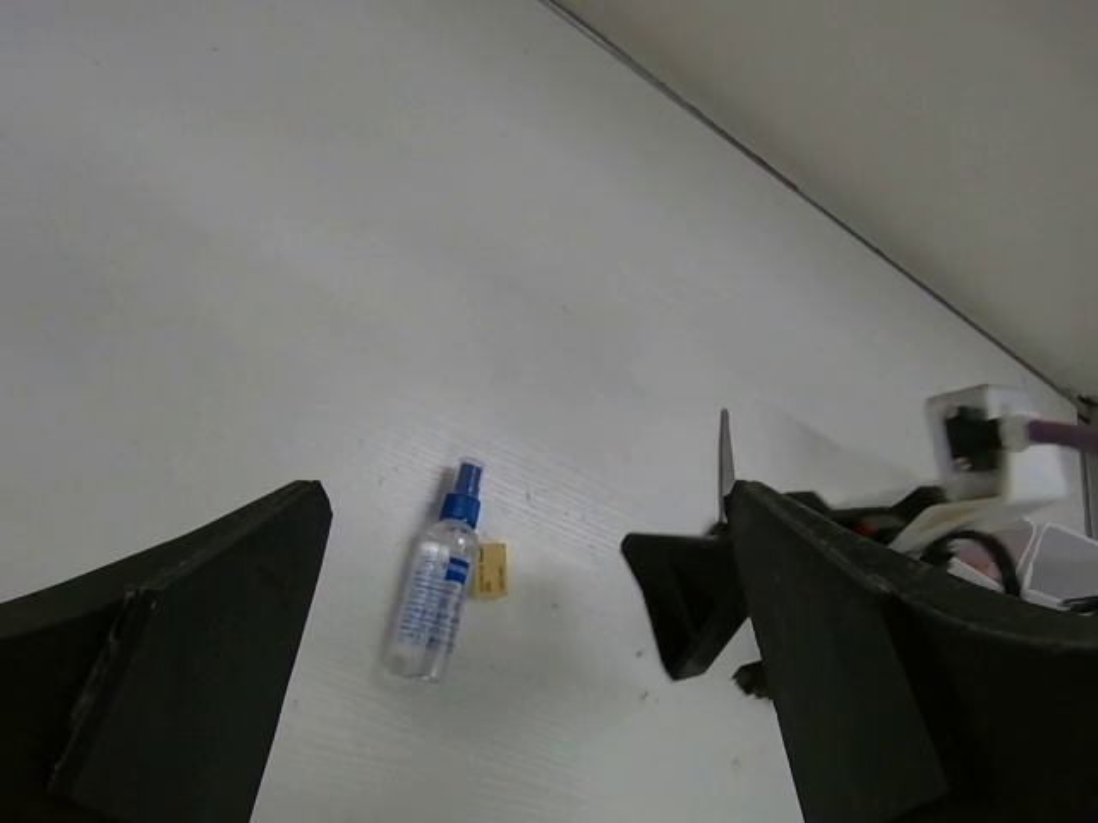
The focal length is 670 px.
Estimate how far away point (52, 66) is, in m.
0.378
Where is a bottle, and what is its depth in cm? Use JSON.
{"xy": [429, 618], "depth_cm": 36.5}
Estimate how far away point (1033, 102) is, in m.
0.560
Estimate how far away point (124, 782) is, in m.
0.081
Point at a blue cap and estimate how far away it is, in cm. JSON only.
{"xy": [464, 501], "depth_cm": 39.8}
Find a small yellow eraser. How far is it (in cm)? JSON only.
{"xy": [489, 570], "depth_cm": 40.9}
